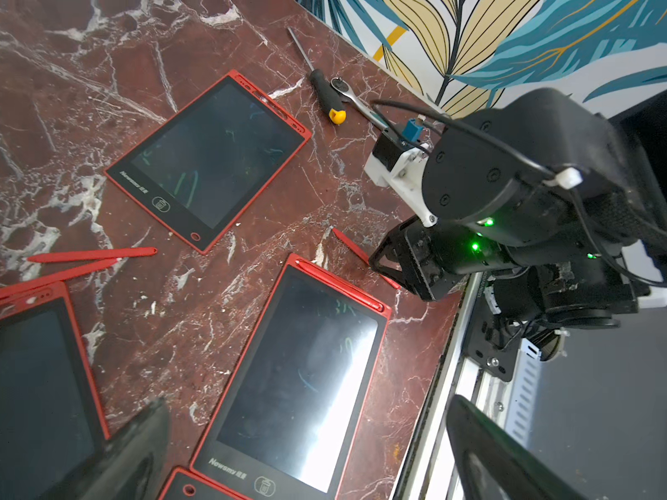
1. Please report the distance between the lens and the spot at x=432, y=60. I need it in inches. A rough figure will do. Just the number.
21
2. Which would the camera see as farther away: the spot at x=622, y=130 or the spot at x=43, y=276?
spot at x=43, y=276
3. What's the distance to the spot at x=538, y=24 from the camera position? I need it in inches. A rough figure will do. Just the number.
17
